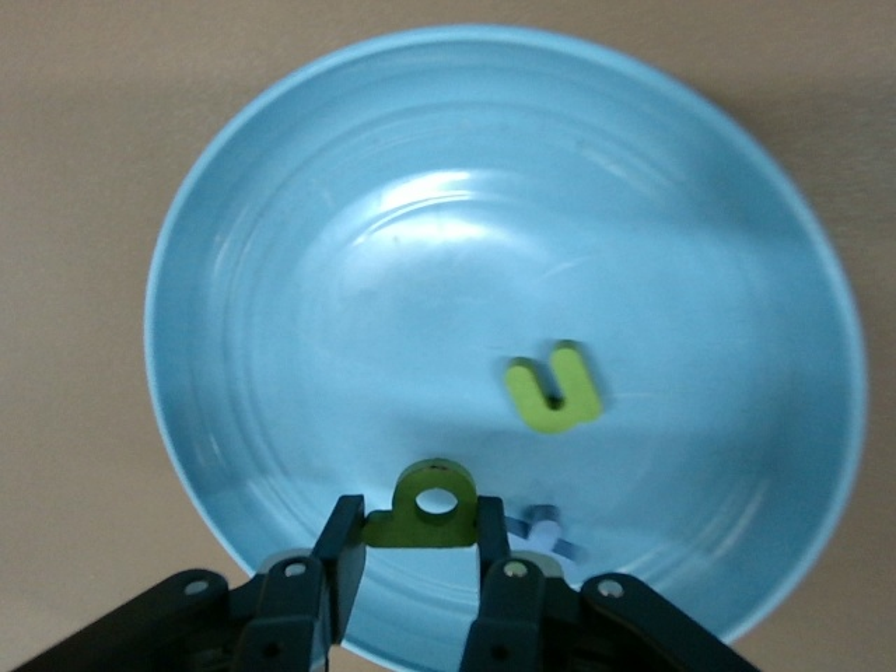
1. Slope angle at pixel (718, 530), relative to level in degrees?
37 degrees
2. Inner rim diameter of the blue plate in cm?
18 centimeters
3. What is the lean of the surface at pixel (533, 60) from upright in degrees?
34 degrees
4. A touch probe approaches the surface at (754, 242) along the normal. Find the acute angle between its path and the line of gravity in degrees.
51 degrees
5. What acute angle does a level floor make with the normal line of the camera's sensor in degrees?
67 degrees
